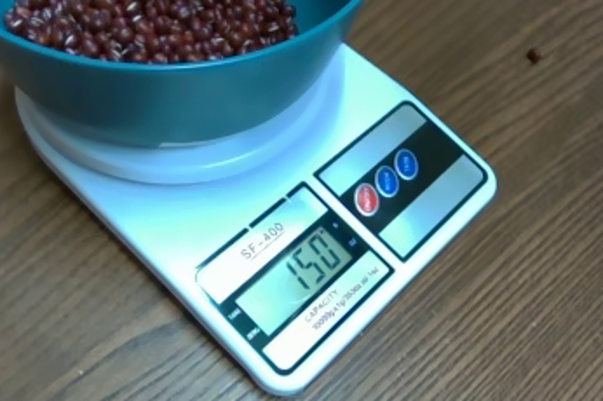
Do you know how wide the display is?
20 mm.
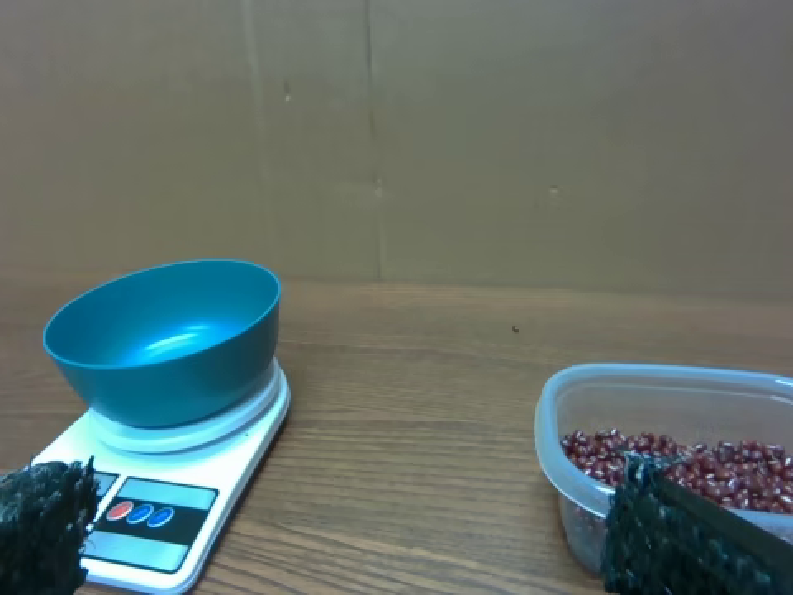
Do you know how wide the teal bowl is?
137 mm.
